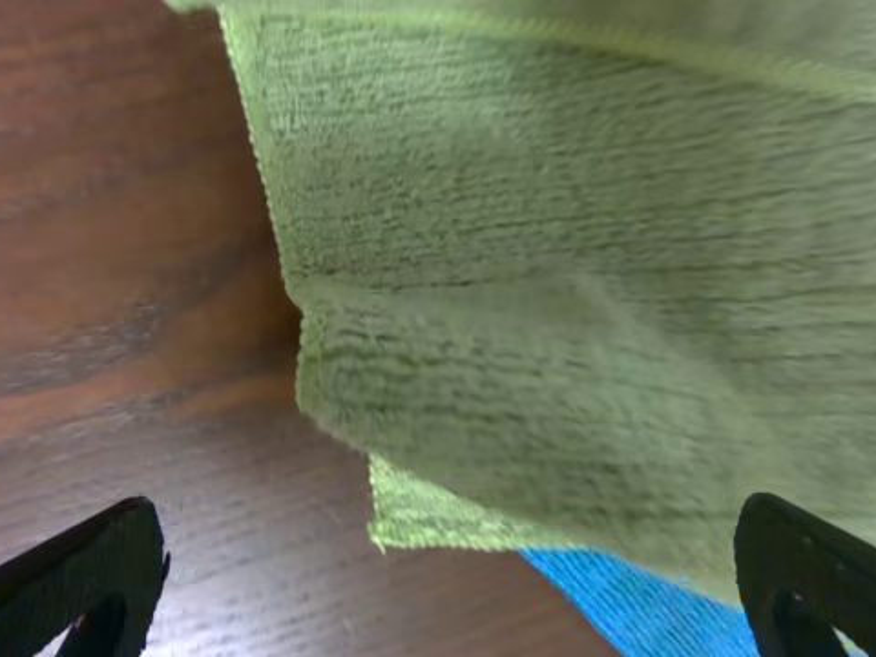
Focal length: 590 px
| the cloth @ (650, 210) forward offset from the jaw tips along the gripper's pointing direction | 56 mm. |
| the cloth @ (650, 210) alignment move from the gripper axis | Right by 45 mm, up by 41 mm. |
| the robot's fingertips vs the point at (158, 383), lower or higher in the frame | Lower. |
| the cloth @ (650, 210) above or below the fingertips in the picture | Above. |
